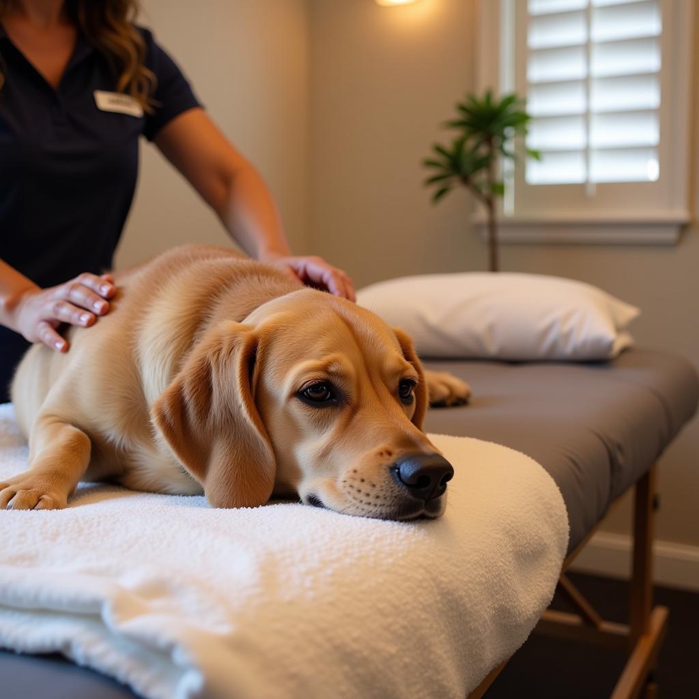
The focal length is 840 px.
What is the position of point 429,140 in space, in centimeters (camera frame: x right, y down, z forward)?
(31, -81, 327)

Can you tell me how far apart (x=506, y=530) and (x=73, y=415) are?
1.77ft

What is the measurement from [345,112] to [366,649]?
3113 millimetres

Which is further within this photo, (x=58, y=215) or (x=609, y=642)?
(x=609, y=642)

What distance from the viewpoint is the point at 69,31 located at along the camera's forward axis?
164 cm

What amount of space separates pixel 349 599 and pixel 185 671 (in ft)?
0.48

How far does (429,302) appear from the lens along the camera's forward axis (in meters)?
2.18

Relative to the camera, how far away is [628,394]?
1593 mm

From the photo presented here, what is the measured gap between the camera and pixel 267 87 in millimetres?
3252

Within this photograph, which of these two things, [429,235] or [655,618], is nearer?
[655,618]

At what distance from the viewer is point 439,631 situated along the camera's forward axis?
67 centimetres

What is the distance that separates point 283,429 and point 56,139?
916 millimetres

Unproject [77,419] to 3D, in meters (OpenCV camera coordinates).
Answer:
(-0.33, 0.09, 1.03)

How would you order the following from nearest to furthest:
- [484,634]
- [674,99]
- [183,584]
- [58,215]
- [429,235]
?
[183,584]
[484,634]
[58,215]
[674,99]
[429,235]

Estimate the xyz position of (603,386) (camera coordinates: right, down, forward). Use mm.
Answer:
(488, 72, 1618)

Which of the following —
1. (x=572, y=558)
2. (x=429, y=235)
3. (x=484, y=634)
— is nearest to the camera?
(x=484, y=634)

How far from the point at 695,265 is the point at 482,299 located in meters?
1.08

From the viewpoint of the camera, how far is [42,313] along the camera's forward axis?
1.16 m

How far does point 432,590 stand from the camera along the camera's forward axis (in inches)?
26.7

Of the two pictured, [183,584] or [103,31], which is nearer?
[183,584]

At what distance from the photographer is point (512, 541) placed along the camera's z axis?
850 millimetres

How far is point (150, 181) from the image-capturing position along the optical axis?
8.80ft

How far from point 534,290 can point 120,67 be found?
109 cm
